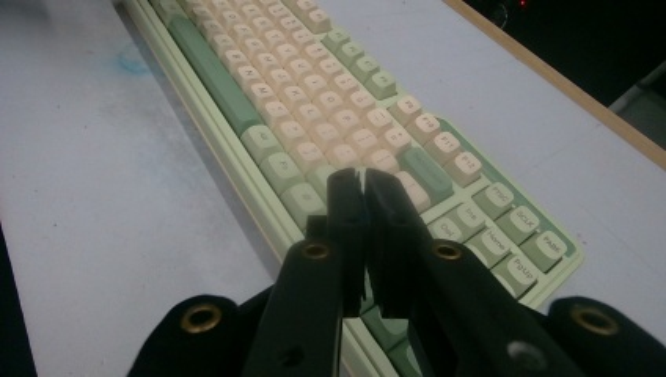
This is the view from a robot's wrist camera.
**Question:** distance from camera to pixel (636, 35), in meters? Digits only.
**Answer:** 1.279

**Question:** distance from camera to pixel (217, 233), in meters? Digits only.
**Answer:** 0.185

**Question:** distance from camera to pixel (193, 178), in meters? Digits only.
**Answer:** 0.202

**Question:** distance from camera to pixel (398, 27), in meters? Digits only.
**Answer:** 0.390

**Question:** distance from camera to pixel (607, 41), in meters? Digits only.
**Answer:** 1.366

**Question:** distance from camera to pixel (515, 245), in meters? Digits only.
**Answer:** 0.192

